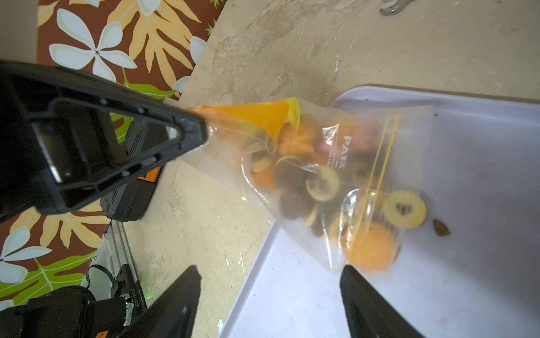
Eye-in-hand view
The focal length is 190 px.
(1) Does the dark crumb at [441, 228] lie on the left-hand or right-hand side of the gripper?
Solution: right
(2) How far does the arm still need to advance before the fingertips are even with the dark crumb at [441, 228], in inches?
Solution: 2.1 inches
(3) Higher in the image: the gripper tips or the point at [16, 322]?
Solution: the gripper tips
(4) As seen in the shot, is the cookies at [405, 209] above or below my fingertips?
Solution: above
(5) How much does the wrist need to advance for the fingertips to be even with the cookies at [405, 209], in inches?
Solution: 2.8 inches
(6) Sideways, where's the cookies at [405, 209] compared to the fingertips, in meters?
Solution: right: 0.117 meters
